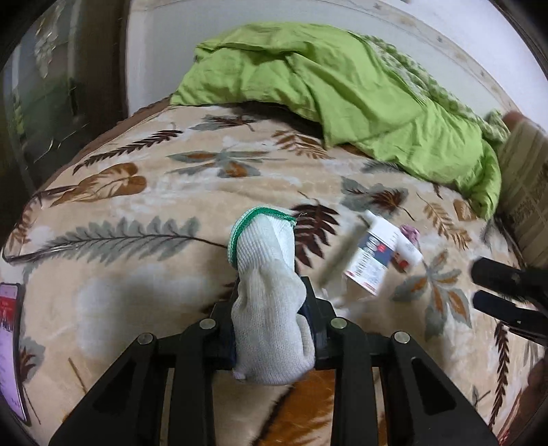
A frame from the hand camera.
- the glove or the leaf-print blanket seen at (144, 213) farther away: the leaf-print blanket
